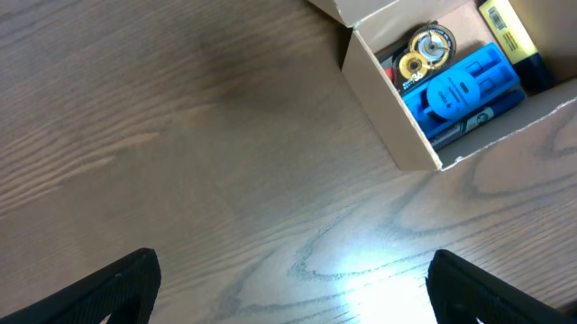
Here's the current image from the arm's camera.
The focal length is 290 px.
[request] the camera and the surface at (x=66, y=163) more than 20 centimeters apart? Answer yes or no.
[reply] Yes.
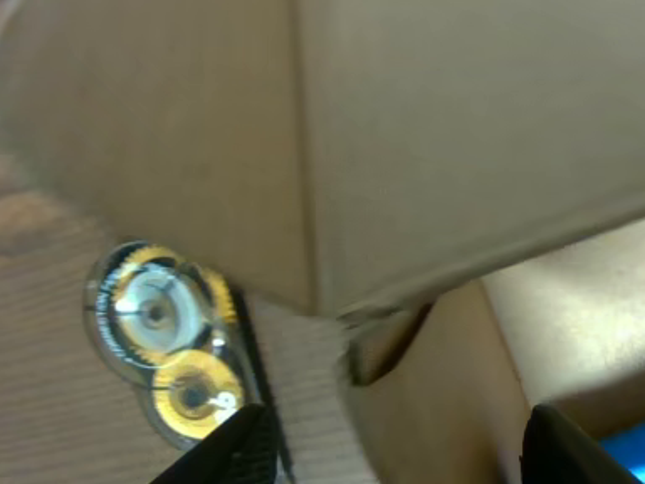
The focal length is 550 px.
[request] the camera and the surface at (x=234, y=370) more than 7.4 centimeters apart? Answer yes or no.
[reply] Yes.
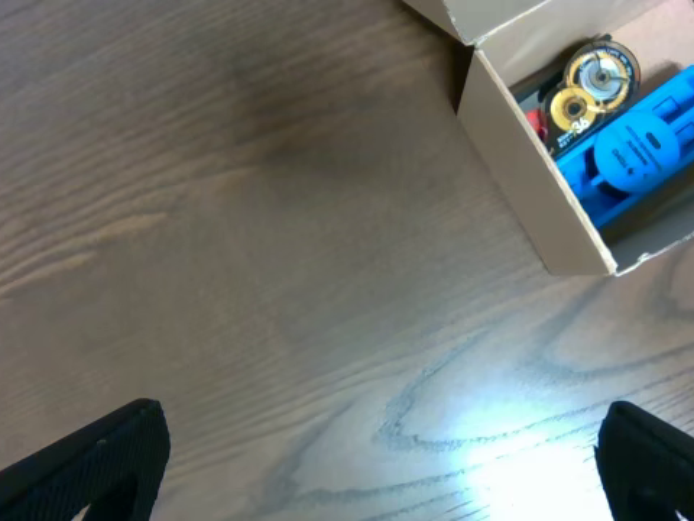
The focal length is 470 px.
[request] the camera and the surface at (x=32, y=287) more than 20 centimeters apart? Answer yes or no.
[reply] Yes.
